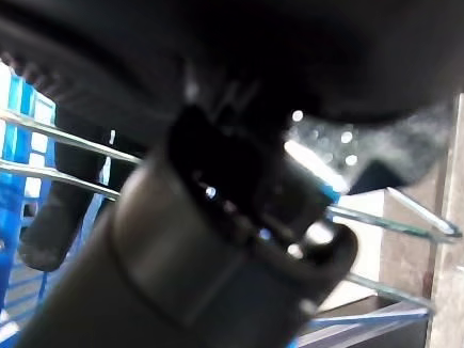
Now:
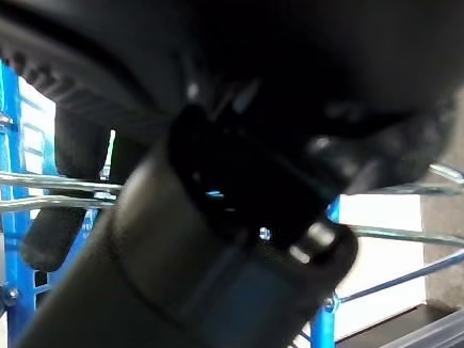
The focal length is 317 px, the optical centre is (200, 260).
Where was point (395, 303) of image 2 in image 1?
[350, 292]
